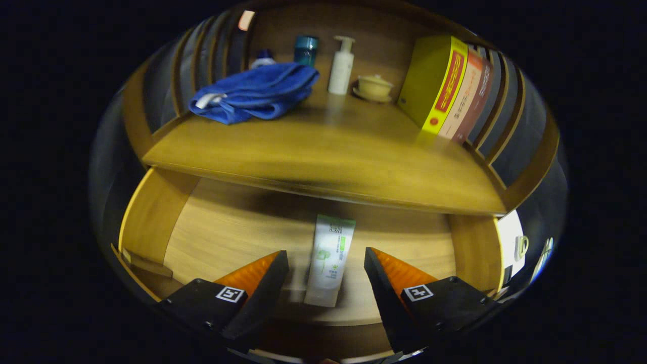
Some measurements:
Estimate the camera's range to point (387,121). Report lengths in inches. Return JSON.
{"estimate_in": 9.9}
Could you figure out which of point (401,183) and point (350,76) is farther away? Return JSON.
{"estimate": "point (350,76)"}
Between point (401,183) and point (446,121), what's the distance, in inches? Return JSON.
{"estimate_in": 8.9}
